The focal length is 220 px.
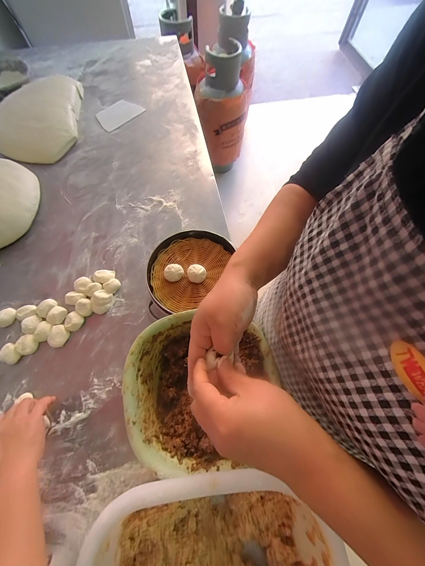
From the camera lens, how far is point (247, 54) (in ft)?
4.392

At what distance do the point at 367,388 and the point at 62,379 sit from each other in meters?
0.499

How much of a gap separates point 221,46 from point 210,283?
1.601 metres

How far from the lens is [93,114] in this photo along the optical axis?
76.5 cm

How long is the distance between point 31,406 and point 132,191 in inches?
20.45

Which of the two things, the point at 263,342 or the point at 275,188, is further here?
the point at 275,188

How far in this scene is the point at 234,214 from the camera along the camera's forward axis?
149.7 centimetres

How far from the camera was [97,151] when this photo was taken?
67.5cm

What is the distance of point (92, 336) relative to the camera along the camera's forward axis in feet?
1.525

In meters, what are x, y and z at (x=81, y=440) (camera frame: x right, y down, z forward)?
(-0.234, 0.281, 0.397)

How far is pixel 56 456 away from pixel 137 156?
2.416 feet

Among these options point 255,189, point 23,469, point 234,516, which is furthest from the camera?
point 255,189

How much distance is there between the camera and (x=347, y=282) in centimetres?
18.5

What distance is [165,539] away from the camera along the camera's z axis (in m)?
0.284

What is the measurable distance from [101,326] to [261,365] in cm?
33.3

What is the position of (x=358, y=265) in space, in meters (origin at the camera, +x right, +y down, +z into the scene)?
(0.115, -0.014, 0.177)

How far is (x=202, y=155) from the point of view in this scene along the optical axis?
0.657m

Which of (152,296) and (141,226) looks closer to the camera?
(152,296)

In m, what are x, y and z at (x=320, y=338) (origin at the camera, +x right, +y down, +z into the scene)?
(0.096, 0.050, 0.200)

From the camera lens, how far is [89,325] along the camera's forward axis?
473mm

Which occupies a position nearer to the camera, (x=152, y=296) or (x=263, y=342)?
(x=263, y=342)

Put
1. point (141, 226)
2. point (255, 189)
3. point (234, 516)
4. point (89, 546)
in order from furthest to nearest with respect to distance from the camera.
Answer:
point (255, 189)
point (141, 226)
point (234, 516)
point (89, 546)

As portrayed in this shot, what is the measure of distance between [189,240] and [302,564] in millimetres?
539
